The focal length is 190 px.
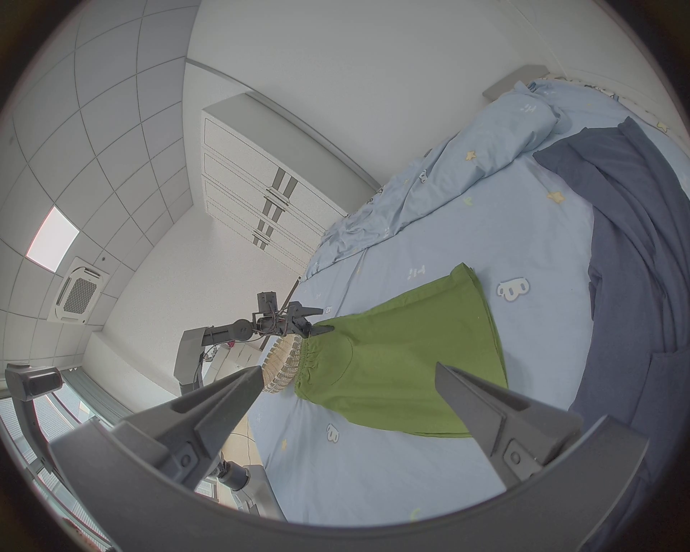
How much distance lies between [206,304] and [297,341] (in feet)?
11.173

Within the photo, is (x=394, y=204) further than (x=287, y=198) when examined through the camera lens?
No

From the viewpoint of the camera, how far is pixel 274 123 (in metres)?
1.257

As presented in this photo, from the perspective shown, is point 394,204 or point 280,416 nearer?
point 280,416

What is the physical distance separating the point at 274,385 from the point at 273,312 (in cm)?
27.1

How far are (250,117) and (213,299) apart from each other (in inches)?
122.01

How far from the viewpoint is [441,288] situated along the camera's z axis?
0.312 m

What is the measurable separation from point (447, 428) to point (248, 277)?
3.821 m

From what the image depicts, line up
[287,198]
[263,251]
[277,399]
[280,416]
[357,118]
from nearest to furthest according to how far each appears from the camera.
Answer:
[280,416] → [277,399] → [357,118] → [287,198] → [263,251]

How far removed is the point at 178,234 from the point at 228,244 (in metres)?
1.126

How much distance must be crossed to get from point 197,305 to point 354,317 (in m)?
3.727

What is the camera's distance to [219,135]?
111.1cm

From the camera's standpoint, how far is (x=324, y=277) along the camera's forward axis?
1029 millimetres

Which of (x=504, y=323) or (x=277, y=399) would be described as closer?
(x=504, y=323)

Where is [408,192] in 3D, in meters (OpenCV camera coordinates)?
(0.227, -0.298, 0.604)

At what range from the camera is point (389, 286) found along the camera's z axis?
48.9 centimetres

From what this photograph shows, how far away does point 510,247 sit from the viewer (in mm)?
248

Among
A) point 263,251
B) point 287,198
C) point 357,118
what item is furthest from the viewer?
point 263,251

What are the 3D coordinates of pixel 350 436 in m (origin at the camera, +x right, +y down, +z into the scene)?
(0.012, 0.305, 0.289)

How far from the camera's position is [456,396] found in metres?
0.065

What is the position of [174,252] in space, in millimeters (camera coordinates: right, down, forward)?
(-3333, -483, 2860)

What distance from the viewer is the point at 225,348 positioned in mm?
2851

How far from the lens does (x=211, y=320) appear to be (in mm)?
2981
